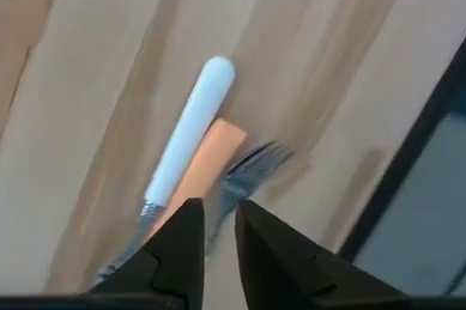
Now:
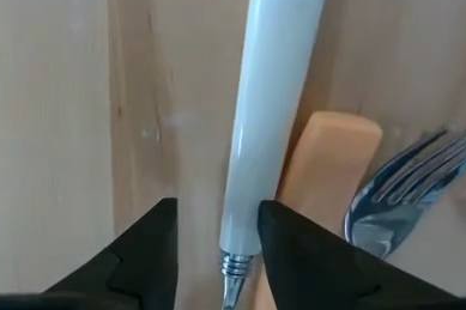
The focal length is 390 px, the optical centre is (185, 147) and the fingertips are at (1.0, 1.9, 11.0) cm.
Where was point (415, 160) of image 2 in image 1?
[254, 158]
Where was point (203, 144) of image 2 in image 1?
[163, 119]
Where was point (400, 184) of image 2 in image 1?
[249, 168]
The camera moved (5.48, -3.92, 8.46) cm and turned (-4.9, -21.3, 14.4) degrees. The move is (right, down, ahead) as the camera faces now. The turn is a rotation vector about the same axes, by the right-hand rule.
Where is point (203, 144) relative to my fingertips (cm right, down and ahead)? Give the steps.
Match in image 1: (163, 119)
Lens distortion: small
Without the rotation = (163, 119) rotated by (4.9, 21.3, -14.4) degrees = (300, 71)
Disparity in x = 300 - 203 = 97 px
Pixels from centre = 300 - 185 = 115 px
Depth = (focal length · move right - pixels from centre · move ahead) / disparity = (390 · 5.48 - 115 · 8.46) / 97 = (2137.2 - 972.9) / 97 = 1164.3 / 97 = 12.0 cm
Right of the camera = (x - centre x) · depth / focal length = (203 - 185) · 12.0 / 390 = 0.6 cm
Down from the camera = (y - centre y) · depth / focal length = (144 - 147) · 12.0 / 390 = -0.1 cm
Offset = (right, down, depth) - fingertips = (0.6, -0.1, 12.0) - (1.0, 1.9, 11.0) = (-0.4, -2.0, 1.0) cm
Between the fingers? no
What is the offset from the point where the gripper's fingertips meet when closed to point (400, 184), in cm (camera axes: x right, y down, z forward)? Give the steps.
Match in image 1: (249, 168)
Lens distortion: small
Without the rotation = (249, 168) rotated by (4.9, 21.3, -14.4) degrees = (414, 96)
Disparity in y = 96 - 184 = -88 px
Pixels from centre = 96 - 147 = -51 px
Depth = (focal length · move down - pixels from centre · move ahead) / disparity = (390 · (-3.92) - (-51) · 8.46) / (-88) = (-1528.8 - (-431.46)) / (-88) = -1097.34 / (-88) = 12.5 cm
Right of the camera = (x - centre x) · depth / focal length = (400 - 185) · 12.5 / 390 = 6.9 cm
Down from the camera = (y - centre y) · depth / focal length = (184 - 147) · 12.5 / 390 = 1.2 cm
Offset = (right, down, depth) - fingertips = (6.9, 1.2, 12.5) - (1.0, 1.9, 11.0) = (5.9, -0.7, 1.5) cm
Between the fingers? no
